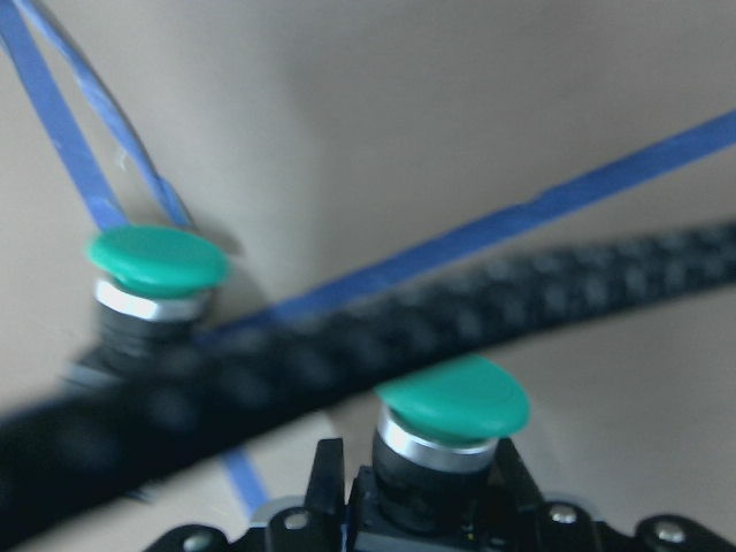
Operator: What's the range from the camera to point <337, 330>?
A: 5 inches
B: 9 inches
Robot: A
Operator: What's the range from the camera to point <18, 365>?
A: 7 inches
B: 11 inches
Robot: A
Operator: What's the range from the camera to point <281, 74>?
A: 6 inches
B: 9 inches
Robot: A
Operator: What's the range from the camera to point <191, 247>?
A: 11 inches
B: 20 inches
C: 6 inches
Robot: C
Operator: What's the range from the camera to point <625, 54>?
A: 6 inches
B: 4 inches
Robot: A
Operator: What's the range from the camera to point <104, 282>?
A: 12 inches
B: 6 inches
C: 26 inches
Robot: B
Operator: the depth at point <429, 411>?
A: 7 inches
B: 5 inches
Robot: B
